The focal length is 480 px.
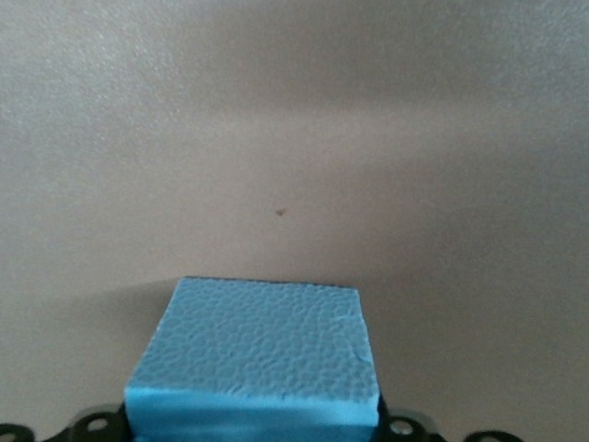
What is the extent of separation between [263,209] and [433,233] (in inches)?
2.06

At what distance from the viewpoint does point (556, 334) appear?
0.158 meters

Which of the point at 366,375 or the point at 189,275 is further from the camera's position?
the point at 189,275

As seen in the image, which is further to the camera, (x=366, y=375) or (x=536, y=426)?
(x=536, y=426)

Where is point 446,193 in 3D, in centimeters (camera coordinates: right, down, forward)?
(4.5, -0.8, 14.3)

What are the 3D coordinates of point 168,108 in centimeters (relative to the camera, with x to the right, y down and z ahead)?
(-3.6, -3.2, 13.6)

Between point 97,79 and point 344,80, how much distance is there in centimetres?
6.9

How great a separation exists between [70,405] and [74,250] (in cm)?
5.9

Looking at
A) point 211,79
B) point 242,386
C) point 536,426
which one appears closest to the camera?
point 242,386

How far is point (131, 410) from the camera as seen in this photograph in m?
0.109

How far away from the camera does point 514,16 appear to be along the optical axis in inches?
5.04

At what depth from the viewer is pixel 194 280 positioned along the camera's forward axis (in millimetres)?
151

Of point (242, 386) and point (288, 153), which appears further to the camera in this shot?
point (288, 153)

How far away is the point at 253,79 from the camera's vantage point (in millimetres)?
133

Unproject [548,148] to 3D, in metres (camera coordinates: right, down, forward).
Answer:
(0.073, -0.021, 0.139)

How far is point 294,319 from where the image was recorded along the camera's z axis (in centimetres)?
13.6

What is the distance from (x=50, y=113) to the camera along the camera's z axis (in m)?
0.136

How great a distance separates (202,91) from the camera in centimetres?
13.4

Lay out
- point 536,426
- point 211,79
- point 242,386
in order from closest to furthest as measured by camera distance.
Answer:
point 242,386, point 211,79, point 536,426

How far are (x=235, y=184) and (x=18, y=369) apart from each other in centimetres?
10.1

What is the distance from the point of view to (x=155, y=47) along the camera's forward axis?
0.429 feet

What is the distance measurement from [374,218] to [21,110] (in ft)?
0.351

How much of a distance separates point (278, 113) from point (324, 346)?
0.065 m
